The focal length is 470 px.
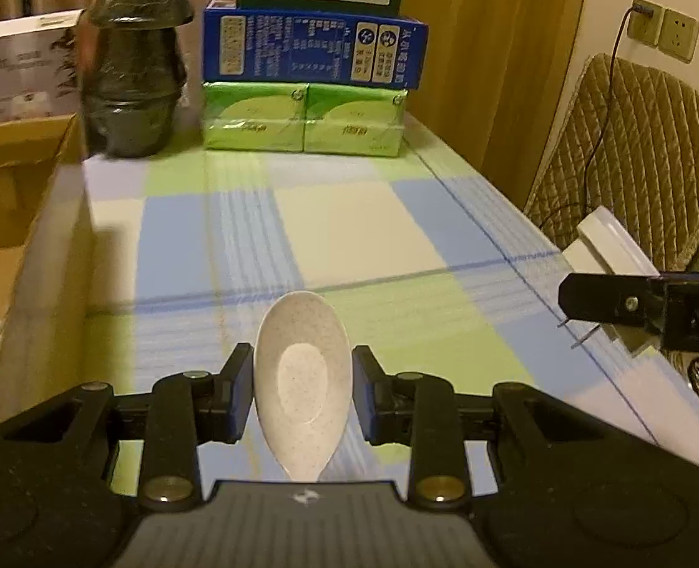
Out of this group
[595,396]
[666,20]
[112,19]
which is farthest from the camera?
[666,20]

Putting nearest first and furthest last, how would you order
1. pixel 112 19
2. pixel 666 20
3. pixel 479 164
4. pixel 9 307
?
pixel 9 307
pixel 112 19
pixel 666 20
pixel 479 164

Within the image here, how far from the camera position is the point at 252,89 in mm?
525

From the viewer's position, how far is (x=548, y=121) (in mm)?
1008

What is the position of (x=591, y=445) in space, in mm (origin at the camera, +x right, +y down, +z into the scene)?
(42, 29, 70)

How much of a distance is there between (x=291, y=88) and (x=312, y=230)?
200 millimetres

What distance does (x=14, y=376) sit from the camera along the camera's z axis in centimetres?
15.2

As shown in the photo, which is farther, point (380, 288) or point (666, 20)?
point (666, 20)

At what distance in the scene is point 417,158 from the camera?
0.637 meters

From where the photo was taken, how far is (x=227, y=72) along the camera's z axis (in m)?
0.509

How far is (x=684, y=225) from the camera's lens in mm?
674

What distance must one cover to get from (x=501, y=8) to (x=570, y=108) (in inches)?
10.42

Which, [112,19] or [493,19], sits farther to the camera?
[493,19]

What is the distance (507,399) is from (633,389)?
34.6 cm

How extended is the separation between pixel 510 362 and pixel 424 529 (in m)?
0.335

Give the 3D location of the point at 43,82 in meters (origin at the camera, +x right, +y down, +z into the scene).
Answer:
(-0.358, -0.232, 0.424)

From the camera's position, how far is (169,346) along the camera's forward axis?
0.327 m

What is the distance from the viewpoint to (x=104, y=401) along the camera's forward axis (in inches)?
3.34

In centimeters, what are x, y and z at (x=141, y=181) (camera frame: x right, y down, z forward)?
(-24.0, -11.6, 49.2)

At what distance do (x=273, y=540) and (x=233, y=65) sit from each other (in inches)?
21.83

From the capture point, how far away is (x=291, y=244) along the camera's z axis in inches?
17.53

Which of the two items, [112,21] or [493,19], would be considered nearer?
[112,21]

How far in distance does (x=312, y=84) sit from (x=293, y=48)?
0.053 meters
